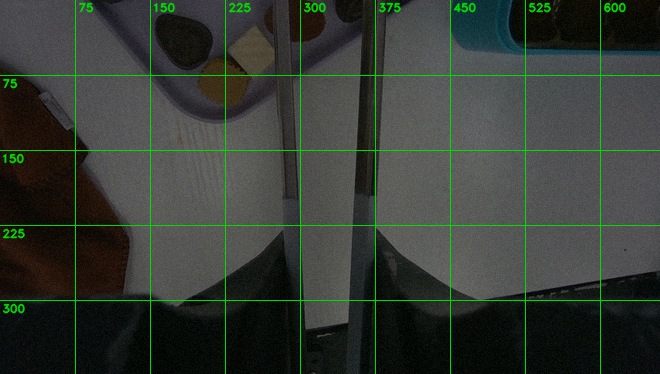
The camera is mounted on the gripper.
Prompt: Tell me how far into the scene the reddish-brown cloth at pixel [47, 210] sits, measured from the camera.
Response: 22.8 centimetres.

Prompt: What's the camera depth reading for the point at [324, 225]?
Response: 29.2 centimetres.

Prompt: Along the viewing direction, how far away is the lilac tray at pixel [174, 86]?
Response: 21.7 centimetres.

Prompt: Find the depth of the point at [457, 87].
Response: 26.5 centimetres.

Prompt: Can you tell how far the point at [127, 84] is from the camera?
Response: 21.6 centimetres.

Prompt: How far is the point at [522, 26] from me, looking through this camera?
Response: 21.3 centimetres.

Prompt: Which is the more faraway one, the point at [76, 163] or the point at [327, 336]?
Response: The point at [327, 336].

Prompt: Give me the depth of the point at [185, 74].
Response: 21.6 centimetres.

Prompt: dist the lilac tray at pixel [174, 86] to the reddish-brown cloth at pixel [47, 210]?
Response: 12.4 centimetres.

